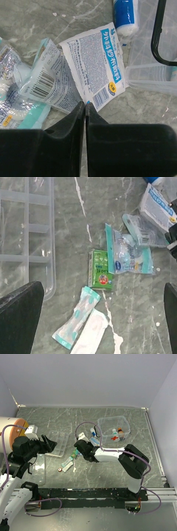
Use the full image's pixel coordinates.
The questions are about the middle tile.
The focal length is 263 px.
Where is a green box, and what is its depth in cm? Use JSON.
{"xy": [100, 268], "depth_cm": 38.8}
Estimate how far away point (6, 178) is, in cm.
37.9
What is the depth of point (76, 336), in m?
0.366
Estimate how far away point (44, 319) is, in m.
0.353
